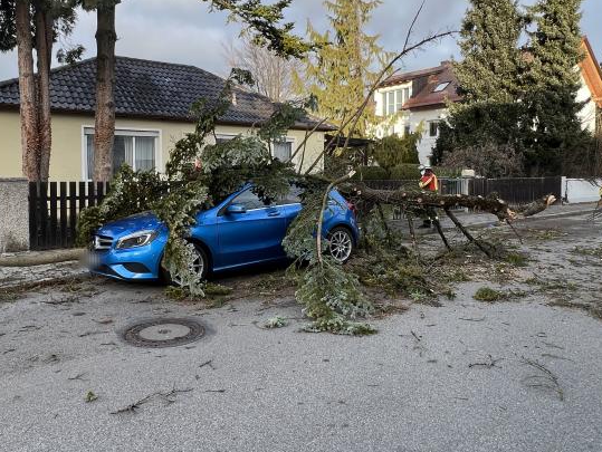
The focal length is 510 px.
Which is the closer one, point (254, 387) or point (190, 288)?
point (254, 387)

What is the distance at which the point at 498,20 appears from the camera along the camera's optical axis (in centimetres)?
2535

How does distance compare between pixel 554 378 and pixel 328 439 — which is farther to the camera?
pixel 554 378

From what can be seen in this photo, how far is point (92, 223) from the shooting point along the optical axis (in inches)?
279

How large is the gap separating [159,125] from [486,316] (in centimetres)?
1243

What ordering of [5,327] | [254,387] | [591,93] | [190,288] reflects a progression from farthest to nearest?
1. [591,93]
2. [190,288]
3. [5,327]
4. [254,387]

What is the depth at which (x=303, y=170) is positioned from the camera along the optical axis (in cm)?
852

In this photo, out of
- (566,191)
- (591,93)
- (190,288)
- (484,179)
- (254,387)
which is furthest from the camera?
(591,93)

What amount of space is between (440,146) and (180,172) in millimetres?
23890

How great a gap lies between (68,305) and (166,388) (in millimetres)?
2845

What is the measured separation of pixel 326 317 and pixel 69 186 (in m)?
6.50

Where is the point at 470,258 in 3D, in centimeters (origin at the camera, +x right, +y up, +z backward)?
(282, -52, -880)

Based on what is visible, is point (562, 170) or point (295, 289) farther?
point (562, 170)

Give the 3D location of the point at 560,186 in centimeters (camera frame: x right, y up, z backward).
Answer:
(1188, 187, -2434)

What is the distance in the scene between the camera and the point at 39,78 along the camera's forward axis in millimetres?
10278

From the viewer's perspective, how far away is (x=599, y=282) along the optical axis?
7348 mm

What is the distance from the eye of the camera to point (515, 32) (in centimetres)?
2568

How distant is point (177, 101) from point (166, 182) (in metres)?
9.84

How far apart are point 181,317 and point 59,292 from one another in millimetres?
2099

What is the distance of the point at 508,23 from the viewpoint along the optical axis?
1000 inches

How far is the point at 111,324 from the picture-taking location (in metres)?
5.16

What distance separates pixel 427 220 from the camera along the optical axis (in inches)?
336

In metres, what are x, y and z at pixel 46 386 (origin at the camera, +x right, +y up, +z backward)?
(-1.86, -1.17, -3.64)
